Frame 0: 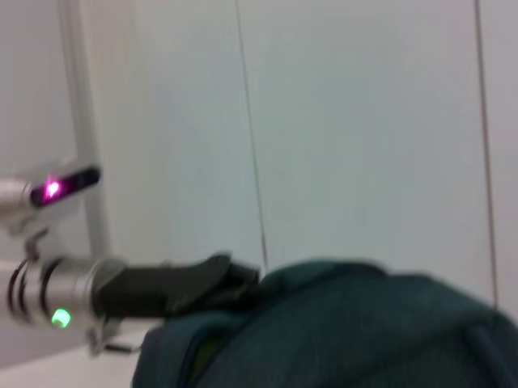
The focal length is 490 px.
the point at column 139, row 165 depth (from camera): 99.5 cm
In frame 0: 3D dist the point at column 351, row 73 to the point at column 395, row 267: 22.1 cm
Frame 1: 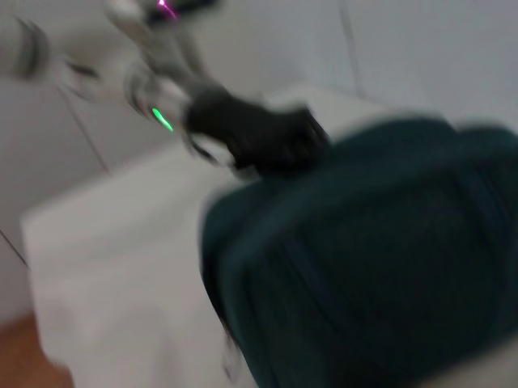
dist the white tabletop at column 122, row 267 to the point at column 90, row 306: 6.1 cm
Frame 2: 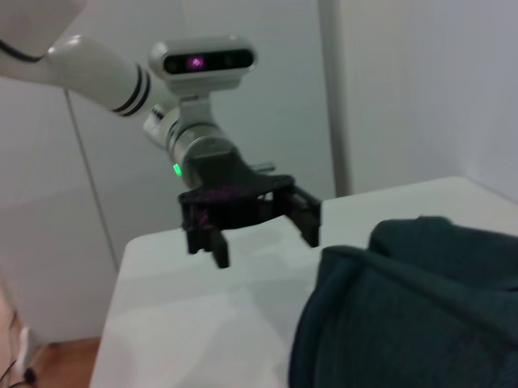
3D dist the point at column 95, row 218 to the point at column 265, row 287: 88.1 cm
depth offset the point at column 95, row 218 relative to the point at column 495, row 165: 65.9 cm
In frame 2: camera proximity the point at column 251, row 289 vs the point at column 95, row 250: The point at column 251, row 289
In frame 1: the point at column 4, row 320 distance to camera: 160.1 cm
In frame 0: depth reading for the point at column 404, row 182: 51.7 cm
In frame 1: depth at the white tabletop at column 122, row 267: 59.6 cm
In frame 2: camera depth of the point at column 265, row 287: 59.9 cm
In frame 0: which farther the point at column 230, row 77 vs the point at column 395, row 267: The point at column 230, row 77
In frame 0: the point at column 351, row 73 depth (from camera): 54.5 cm
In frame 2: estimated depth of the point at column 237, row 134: 117.2 cm
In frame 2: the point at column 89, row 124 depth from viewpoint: 123.9 cm
